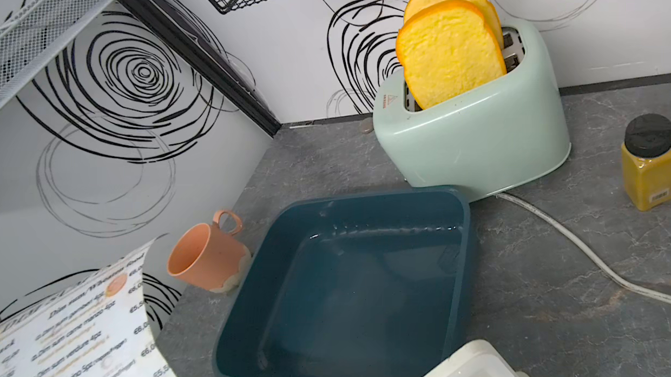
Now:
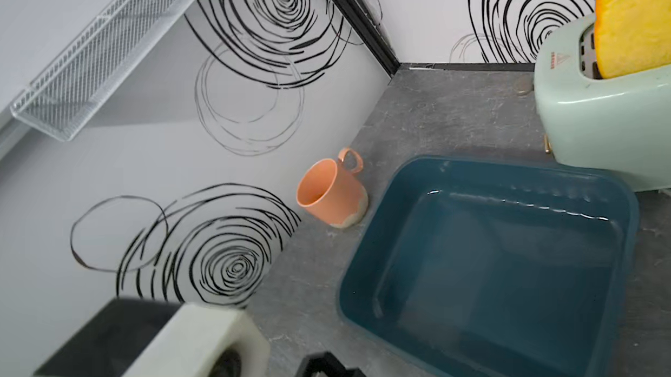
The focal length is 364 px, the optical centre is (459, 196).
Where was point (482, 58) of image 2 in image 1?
[355, 110]
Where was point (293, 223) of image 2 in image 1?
[172, 300]
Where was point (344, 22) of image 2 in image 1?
[215, 92]
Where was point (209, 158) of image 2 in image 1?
[60, 245]
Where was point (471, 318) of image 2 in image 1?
[353, 344]
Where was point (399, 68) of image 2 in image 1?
[280, 128]
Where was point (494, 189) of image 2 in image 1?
[366, 222]
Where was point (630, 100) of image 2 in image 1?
[441, 124]
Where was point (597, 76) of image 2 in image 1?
[417, 109]
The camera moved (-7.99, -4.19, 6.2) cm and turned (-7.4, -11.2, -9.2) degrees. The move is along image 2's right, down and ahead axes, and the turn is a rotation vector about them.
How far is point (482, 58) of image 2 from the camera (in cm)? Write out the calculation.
Same point in image 1: (355, 110)
Lens distortion: small, but non-square pixels can throw off triangulation
Estimated depth ≈ 74.6 cm
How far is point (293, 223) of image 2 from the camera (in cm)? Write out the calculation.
Same point in image 1: (172, 300)
Lens distortion: small, but non-square pixels can throw off triangulation
Estimated depth ≈ 79.7 cm
